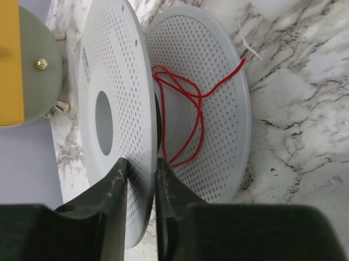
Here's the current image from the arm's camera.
closest to lens, pixel (172, 132) or pixel (329, 77): pixel (329, 77)
pixel (210, 46) depth value: 20 cm
depth of pixel (11, 43): 36 cm
the spool near (113, 53) range from camera: 15 cm
